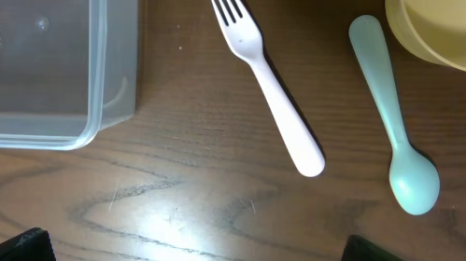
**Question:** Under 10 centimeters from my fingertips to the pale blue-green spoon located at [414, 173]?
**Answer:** no

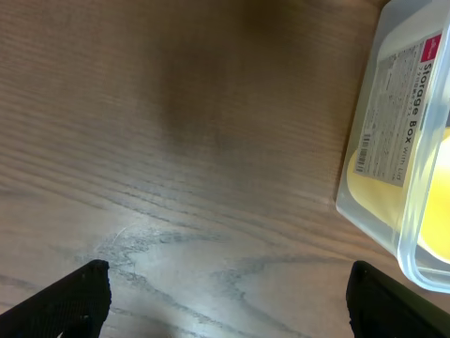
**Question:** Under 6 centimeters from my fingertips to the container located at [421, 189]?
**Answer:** no

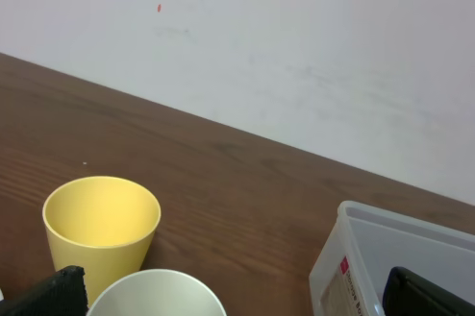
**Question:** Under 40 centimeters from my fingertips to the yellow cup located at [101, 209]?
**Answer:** yes

